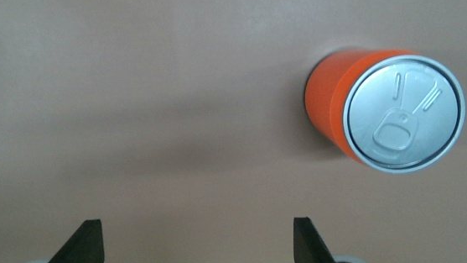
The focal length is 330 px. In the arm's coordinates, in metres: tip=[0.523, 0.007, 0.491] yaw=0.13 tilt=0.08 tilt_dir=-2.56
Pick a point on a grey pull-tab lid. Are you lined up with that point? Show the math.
Grey pull-tab lid: pixel (405, 107)
Where the gripper would land: (229, 97)
Gap right in the image ≈ 0.248 m
Gap up in the image ≈ 0.008 m (as if seen from straight overhead; perspective puts the point's pixel below the landing spot)
Image right, in the arm's axes = (cos(yaw), sin(yaw)) = (cos(0.13), sin(0.13)) = (0.992, 0.130)
Image up, in the arm's axes = (-sin(yaw), cos(yaw)) = (-0.130, 0.992)
Move = gap right · image right + gap up · image up = 0.248 · (0.992, 0.130) + 0.008 · (-0.130, 0.992) = (0.245, 0.040) m
Goal = tip + move = (0.523, 0.007) + (0.245, 0.040) = (0.768, 0.047) m
Distance to move = √(0.245² + 0.040²) = 0.248 m
Lined up (within 0.02 m)? 0.248 ≥ 0.02, so no
